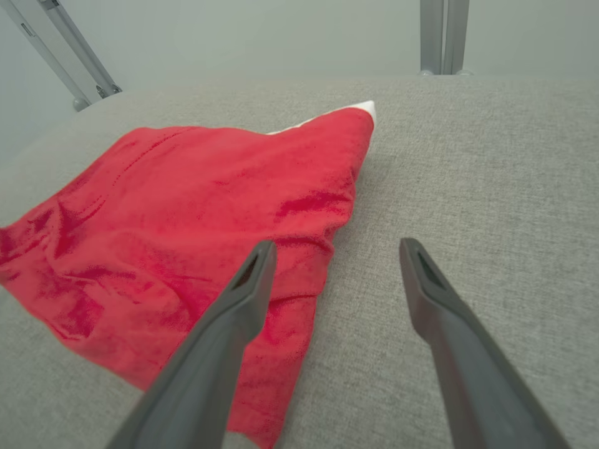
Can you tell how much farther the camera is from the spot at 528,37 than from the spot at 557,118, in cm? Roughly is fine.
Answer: ~25 cm
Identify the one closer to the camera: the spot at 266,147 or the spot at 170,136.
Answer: The spot at 266,147
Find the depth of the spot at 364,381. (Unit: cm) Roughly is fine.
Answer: ~12 cm
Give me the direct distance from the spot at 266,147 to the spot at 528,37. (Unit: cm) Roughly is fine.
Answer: ~53 cm
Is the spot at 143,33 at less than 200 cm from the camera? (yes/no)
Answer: Yes
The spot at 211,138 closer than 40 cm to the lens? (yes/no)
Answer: Yes
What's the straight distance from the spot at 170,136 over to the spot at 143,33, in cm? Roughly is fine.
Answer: ~83 cm
